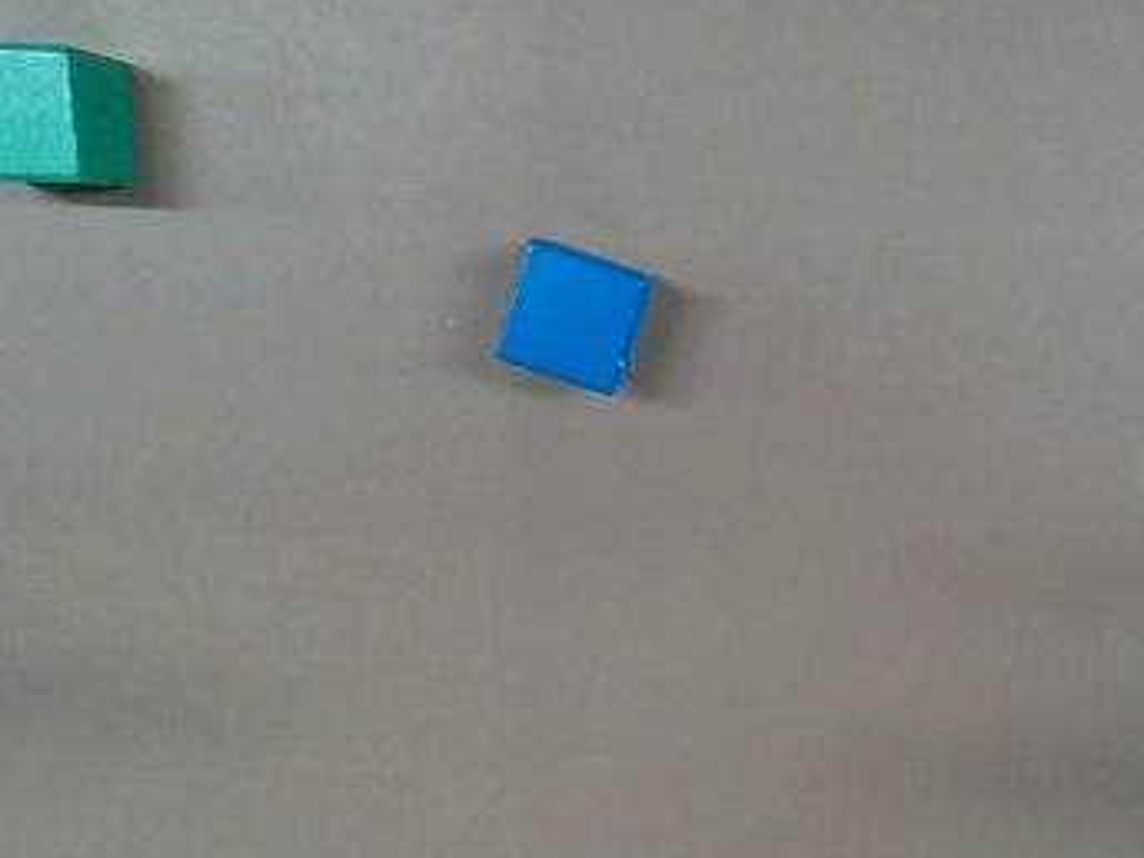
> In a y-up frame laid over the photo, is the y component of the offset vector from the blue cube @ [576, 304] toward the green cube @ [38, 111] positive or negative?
Positive
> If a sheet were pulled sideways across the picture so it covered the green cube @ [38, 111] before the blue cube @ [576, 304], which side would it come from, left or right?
Left
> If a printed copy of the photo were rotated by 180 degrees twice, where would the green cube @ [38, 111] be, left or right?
Left
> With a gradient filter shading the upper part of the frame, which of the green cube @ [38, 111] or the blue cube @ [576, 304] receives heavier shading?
The green cube
